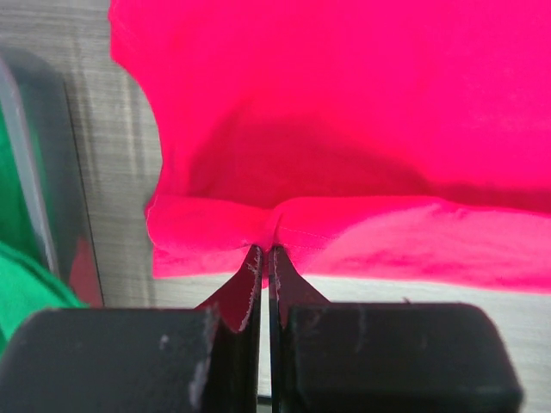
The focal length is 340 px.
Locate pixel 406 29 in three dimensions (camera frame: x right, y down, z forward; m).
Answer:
(0.087, -0.120, 0.224)

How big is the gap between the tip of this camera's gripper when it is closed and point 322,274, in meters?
0.180

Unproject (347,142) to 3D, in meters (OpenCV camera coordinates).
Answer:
(0.055, -0.051, 0.262)

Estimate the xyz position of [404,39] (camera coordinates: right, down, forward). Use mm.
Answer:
(87, -115, 227)

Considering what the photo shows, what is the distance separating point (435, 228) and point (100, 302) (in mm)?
331

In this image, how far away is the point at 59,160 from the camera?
0.253 meters

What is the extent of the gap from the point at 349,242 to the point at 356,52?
0.146 m

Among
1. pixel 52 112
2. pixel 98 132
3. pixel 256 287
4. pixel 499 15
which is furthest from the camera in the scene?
pixel 98 132

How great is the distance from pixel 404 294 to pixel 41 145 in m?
0.328

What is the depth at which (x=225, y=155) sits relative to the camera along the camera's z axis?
276 millimetres

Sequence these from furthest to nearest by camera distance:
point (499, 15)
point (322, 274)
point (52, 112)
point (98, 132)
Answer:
point (322, 274)
point (98, 132)
point (52, 112)
point (499, 15)

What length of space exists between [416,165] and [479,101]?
0.199 ft

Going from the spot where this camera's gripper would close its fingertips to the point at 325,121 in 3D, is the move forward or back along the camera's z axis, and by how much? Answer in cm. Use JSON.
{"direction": "forward", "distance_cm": 10.8}

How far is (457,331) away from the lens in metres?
0.033

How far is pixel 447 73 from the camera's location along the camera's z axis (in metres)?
0.234

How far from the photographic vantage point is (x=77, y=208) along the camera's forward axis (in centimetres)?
28.9

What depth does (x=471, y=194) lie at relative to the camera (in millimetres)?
270

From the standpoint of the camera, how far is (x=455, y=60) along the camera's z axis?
23.1 cm

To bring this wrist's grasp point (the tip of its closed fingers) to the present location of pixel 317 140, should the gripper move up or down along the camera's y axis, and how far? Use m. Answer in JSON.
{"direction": "up", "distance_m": 0.071}

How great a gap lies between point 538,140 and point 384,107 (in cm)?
11.7

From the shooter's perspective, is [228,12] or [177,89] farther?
[177,89]

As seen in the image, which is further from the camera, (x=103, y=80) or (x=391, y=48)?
(x=103, y=80)

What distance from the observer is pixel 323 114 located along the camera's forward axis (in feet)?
0.835

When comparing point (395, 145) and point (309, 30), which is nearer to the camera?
point (309, 30)

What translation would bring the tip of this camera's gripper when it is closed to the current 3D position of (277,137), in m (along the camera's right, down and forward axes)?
(0.004, -0.074, 0.117)

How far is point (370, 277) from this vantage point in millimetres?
312

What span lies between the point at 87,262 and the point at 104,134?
0.122 metres
